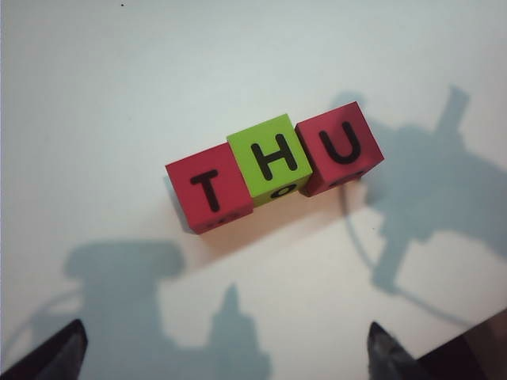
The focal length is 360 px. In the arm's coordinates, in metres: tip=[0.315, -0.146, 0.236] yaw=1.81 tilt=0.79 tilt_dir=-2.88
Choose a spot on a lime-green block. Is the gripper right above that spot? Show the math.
Lime-green block: pixel (272, 160)
Where the gripper would land: (253, 307)
Gap right in the image ≈ 0.014 m
Gap up in the image ≈ 0.107 m
Image right, in the arm's axes = (cos(yaw), sin(yaw)) = (cos(1.81), sin(1.81)) = (-0.237, 0.972)
Image up, in the arm's axes = (-sin(yaw), cos(yaw)) = (-0.972, -0.237)
Move = gap right × image right + gap up × image up = 0.014 × (-0.237, 0.972) + 0.107 × (-0.972, -0.237) = (-0.107, -0.012) m
Goal = tip + move = (0.315, -0.146) + (-0.107, -0.012) = (0.208, -0.158) m
Distance to move = √((-0.107)² + (-0.012)²) = 0.108 m
Lined up (within 0.02 m)? 0.108 ≥ 0.02, so no
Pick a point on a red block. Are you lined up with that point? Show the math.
Red block: pixel (207, 178)
Where the gripper would land: (253, 307)
Gap right in the image ≈ -0.034 m
Gap up in the image ≈ 0.092 m
Image right, in the arm's axes = (cos(yaw), sin(yaw)) = (cos(1.81), sin(1.81)) = (-0.237, 0.972)
Image up, in the arm's axes = (-sin(yaw), cos(yaw)) = (-0.972, -0.237)
Move = gap right × image right + gap up × image up = -0.034 × (-0.237, 0.972) + 0.092 × (-0.972, -0.237) = (-0.081, -0.055) m
Goal = tip + move = (0.315, -0.146) + (-0.081, -0.055) = (0.234, -0.201) m
Distance to move = √((-0.081)² + (-0.055)²) = 0.098 m
Lined up (within 0.02 m)? 0.098 ≥ 0.02, so no
